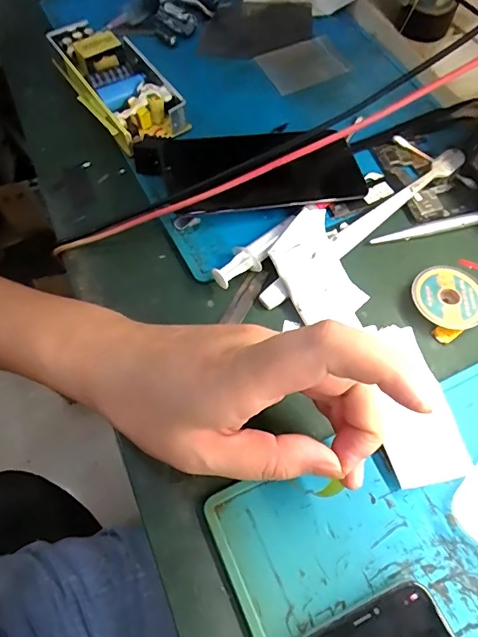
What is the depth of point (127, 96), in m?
0.326
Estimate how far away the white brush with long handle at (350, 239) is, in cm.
30.0
